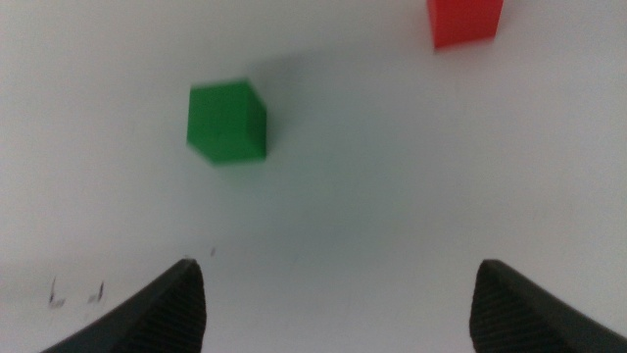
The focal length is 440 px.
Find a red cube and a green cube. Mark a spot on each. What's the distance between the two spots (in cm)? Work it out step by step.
Red cube: pixel (464, 19), depth ≈ 35.5 cm
Green cube: pixel (227, 109), depth ≈ 34.7 cm
Difference in the image plane ≈ 20.1 cm
Depth difference = 35.5 - 34.7 = 0.8 cm
Distance = √(difference in the image plane² + depth difference²) = √(20.1² + 0.8²) = 20.1 cm
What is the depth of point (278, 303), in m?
0.357
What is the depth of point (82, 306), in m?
0.388
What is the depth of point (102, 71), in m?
0.466
